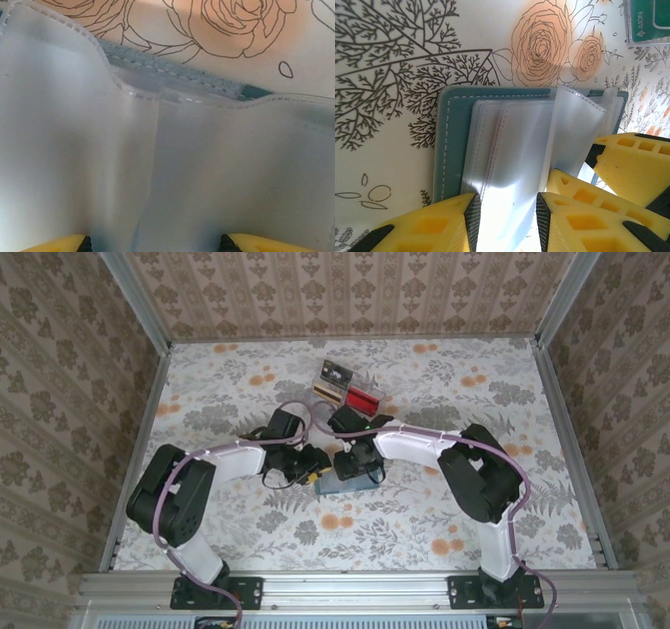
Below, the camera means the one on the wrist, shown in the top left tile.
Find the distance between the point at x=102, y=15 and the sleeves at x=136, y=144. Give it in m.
0.035 m
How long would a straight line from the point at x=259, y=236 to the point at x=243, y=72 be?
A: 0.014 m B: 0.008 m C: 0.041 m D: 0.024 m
C
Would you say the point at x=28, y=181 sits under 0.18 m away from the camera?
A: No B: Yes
B
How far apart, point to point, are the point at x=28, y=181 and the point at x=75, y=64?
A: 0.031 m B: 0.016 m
A
